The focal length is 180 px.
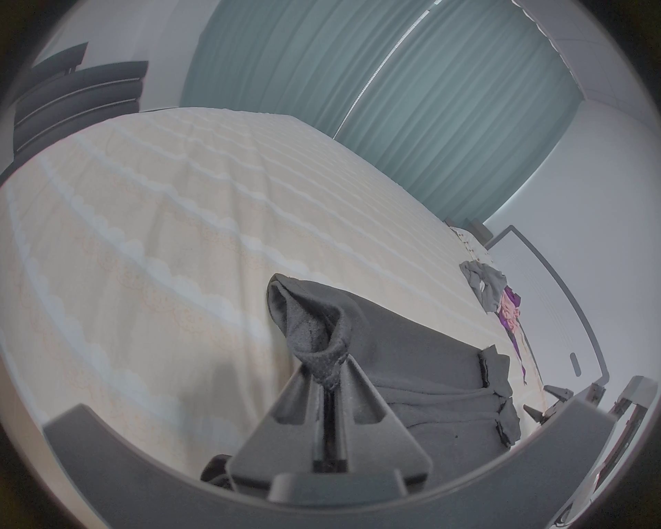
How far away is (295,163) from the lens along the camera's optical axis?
1.229ft

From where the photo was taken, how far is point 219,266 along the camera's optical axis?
5.32 inches

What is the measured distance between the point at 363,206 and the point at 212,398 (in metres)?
0.424

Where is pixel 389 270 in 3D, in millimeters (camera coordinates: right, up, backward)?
(100, -10, -284)

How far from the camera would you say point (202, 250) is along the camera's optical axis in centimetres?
13.4

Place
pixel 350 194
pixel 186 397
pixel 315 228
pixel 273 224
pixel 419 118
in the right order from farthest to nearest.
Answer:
pixel 419 118 > pixel 350 194 > pixel 315 228 > pixel 273 224 > pixel 186 397

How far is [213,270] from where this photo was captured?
13.0 centimetres

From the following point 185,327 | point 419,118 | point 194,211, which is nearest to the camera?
point 185,327

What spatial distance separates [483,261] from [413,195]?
0.844 m

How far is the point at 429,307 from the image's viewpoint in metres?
0.285

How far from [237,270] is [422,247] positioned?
489 millimetres

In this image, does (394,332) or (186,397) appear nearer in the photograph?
(186,397)

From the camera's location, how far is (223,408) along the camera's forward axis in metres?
0.079

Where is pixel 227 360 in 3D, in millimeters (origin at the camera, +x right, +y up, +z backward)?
(-66, -62, -99)

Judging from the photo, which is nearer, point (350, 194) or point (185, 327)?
point (185, 327)

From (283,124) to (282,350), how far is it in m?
0.902

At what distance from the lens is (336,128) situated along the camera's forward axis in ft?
4.003

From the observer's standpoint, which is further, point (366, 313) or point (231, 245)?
point (366, 313)

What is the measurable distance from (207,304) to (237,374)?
0.054 metres

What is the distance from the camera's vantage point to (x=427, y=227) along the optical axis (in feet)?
2.361

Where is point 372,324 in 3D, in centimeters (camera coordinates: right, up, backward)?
(4.4, -6.1, -17.3)

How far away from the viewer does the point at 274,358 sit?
0.117 m

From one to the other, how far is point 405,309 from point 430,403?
0.426 feet
